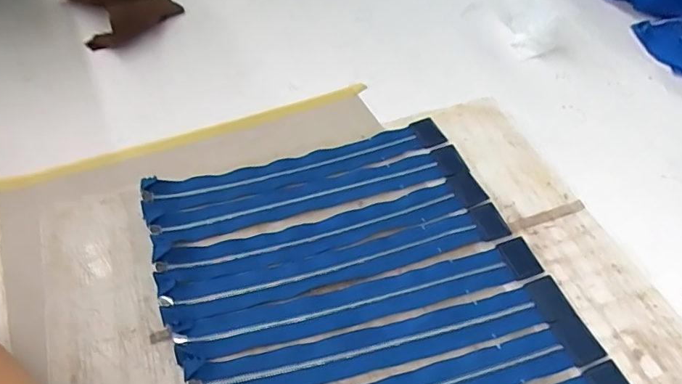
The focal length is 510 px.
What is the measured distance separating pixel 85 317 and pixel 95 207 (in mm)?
109

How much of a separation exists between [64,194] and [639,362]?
0.491 meters

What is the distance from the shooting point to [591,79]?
590 mm

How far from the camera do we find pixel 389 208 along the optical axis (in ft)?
1.493

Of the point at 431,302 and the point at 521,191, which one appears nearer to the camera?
the point at 431,302

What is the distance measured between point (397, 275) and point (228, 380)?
0.512 ft

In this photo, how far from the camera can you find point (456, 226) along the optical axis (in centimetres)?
44.6

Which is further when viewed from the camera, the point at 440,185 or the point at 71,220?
the point at 440,185

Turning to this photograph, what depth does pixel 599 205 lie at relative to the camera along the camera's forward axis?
48.1 cm

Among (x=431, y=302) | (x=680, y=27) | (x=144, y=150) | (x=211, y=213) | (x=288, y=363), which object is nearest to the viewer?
(x=288, y=363)

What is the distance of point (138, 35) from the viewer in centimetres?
62.4

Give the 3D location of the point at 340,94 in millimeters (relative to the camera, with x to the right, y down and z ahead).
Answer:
(-2, -105, 560)

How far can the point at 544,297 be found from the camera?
406 millimetres

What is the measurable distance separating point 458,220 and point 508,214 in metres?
0.048

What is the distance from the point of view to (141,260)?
0.400m

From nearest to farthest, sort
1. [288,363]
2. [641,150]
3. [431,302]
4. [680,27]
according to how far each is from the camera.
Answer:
[288,363]
[431,302]
[641,150]
[680,27]

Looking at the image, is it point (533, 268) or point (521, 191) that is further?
point (521, 191)

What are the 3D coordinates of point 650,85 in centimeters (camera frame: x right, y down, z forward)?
(34.1, -11.6, 59.2)

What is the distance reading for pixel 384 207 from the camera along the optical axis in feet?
1.496

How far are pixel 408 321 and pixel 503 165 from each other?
0.197m

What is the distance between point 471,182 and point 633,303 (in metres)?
0.163

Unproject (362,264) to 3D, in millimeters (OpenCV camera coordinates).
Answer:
(17, 60, 416)

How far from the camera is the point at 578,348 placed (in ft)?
1.246
